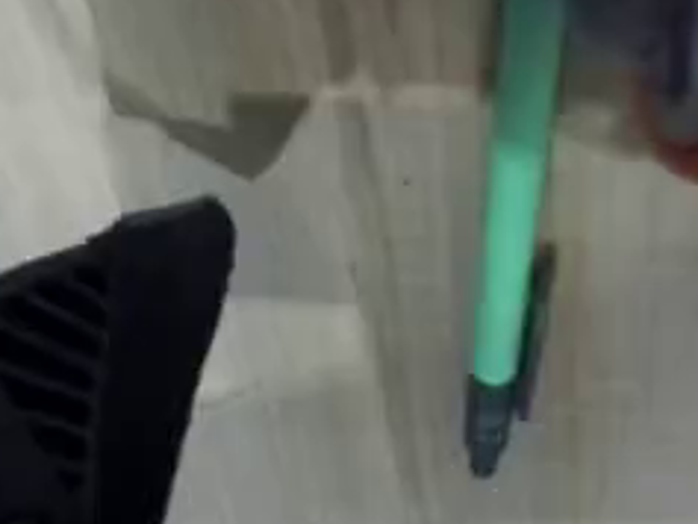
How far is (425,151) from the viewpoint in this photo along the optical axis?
204 mm

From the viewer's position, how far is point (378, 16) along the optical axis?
0.614 ft

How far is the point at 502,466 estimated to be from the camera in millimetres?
258

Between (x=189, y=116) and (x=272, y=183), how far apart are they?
21mm

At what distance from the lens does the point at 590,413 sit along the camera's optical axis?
239 millimetres

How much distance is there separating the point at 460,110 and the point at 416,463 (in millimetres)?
102

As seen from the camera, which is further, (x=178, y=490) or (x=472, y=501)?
(x=178, y=490)

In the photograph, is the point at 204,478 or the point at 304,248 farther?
the point at 204,478

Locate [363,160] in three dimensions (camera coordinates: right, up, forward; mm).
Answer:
(3, 20, 209)

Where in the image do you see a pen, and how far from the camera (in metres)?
(516, 145), 0.189 metres

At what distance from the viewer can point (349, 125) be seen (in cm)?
20.4

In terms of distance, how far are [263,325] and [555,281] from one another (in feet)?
0.221

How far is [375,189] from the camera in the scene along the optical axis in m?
0.213

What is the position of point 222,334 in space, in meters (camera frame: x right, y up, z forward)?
(-0.028, -0.016, 0.250)

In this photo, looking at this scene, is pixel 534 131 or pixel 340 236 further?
pixel 340 236

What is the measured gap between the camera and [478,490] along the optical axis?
0.265 metres

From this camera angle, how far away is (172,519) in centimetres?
30.4
